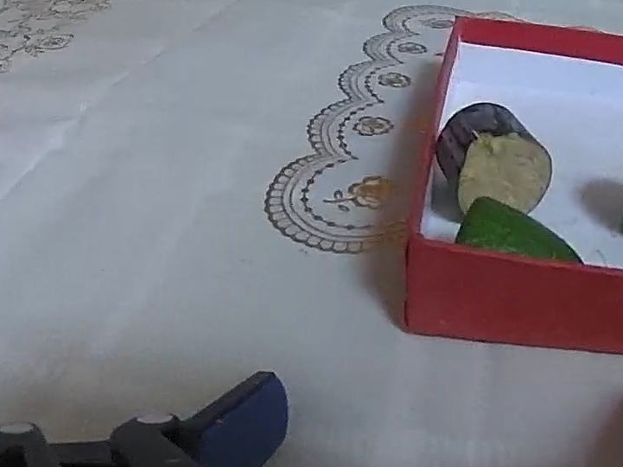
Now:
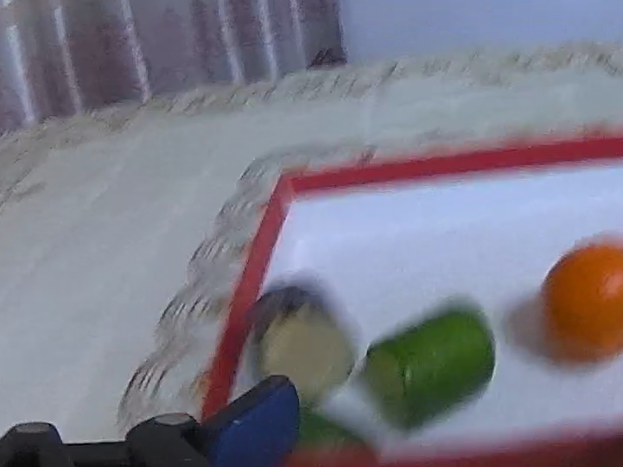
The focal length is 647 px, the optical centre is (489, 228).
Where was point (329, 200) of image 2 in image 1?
[505, 51]
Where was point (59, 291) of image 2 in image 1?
[185, 81]
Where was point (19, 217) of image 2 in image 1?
[133, 12]
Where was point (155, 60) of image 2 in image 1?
out of view
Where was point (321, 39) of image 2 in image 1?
out of view
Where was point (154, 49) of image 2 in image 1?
out of view
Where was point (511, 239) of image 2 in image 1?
out of view
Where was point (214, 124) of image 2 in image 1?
out of view
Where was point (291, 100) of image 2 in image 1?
out of view
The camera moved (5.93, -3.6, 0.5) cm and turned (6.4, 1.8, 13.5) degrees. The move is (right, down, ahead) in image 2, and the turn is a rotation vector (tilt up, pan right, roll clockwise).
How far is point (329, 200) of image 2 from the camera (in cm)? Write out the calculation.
Same point in image 1: (505, 51)
Lens distortion: small
Without the rotation = (505, 51) rotated by (-6.4, -1.8, -13.5) degrees = (452, 129)
Shift in x = 452 - 329 = 123 px
Pixels from centre = 452 - 489 = -37 px
Depth = (focal length * move right - pixels from centre * move ahead) / shift = (647 * 5.93 - (-37) * 0.5) / 123 = (3836.71 - (-18.5)) / 123 = 3855.21 / 123 = 31.3 cm
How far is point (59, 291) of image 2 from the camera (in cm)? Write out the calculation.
Same point in image 1: (185, 81)
Lens distortion: too large to triangulate
Depth ~ 29.3 cm
